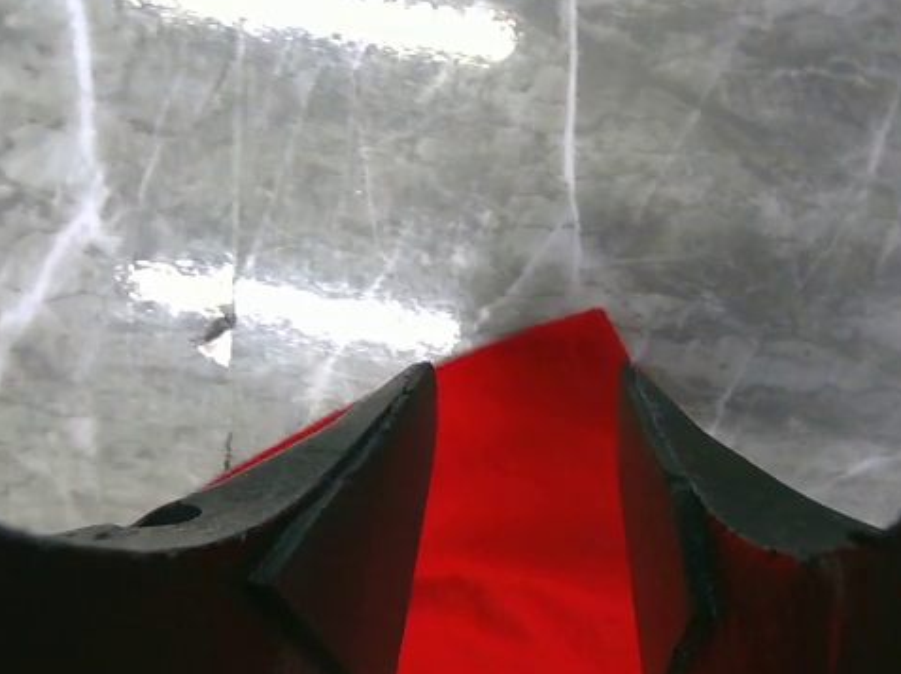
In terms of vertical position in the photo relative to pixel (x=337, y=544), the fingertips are further up.
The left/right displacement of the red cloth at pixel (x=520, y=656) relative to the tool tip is 0.002 metres to the left.
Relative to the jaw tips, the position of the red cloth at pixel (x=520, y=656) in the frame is lower.
